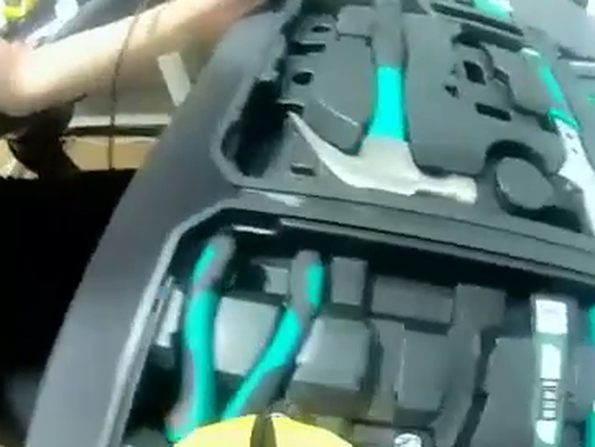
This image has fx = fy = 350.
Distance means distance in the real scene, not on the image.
If I drew a straight line from pixel (398, 421) to pixel (102, 304), how long would it be? Answer: approximately 172 mm
Distance of pixel (398, 421) from the lens? Answer: approximately 128 mm
the depth at pixel (393, 156)? Answer: approximately 179 mm
Distance of pixel (393, 156) relative to pixel (556, 253)? Answer: approximately 101 mm
